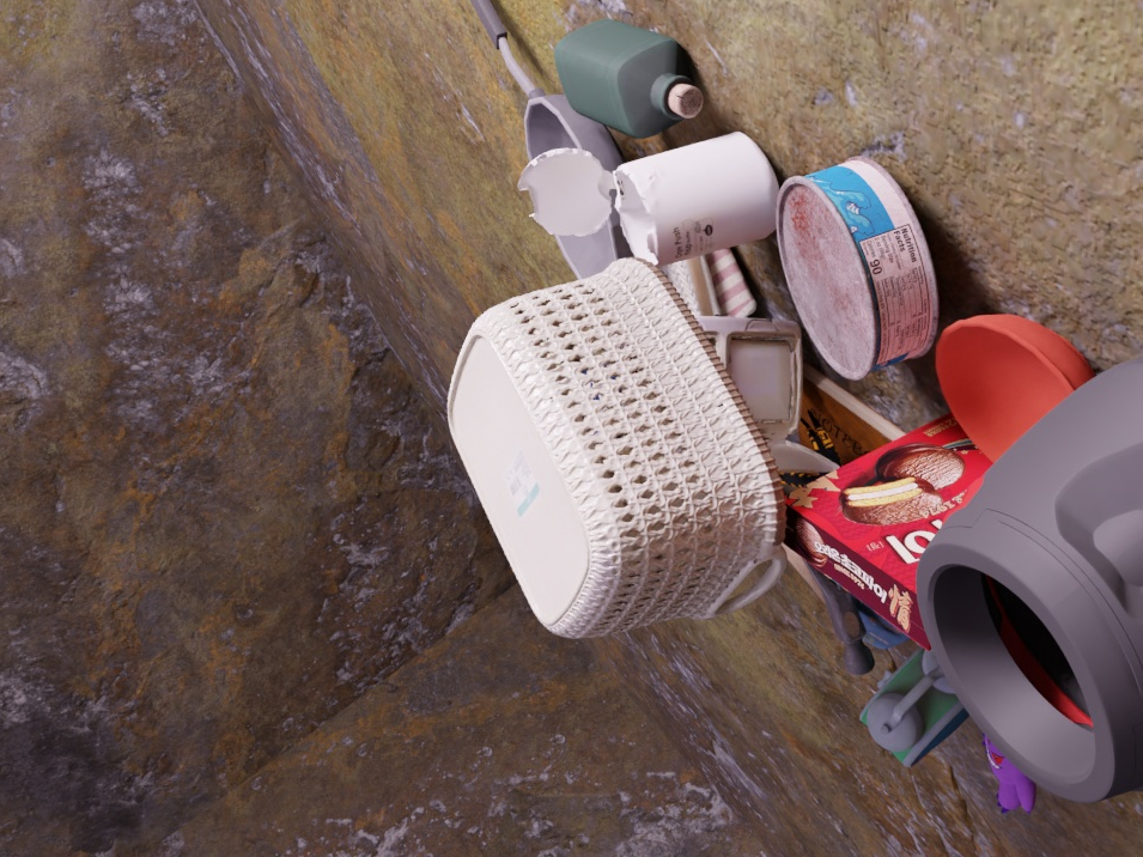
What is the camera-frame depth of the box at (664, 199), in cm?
76.9
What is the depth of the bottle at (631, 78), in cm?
77.9
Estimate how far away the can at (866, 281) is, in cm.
67.7
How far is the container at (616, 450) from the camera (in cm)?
72.8
